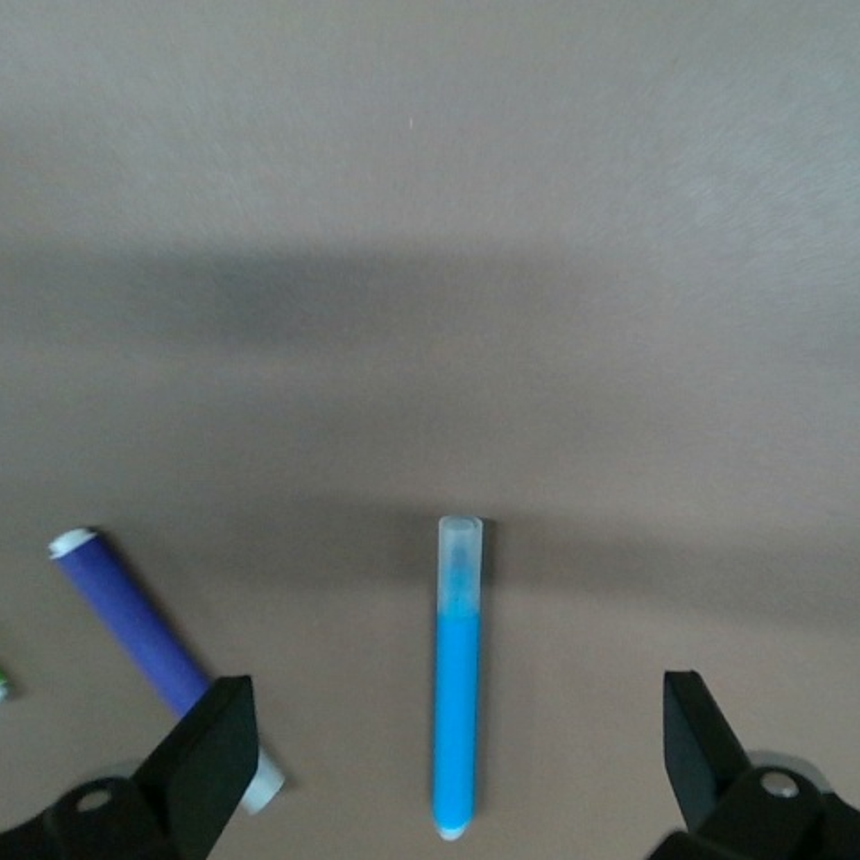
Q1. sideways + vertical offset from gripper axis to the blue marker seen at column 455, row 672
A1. left by 0.7 centimetres, then down by 3.7 centimetres

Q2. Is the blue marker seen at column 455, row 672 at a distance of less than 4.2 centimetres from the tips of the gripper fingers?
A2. no

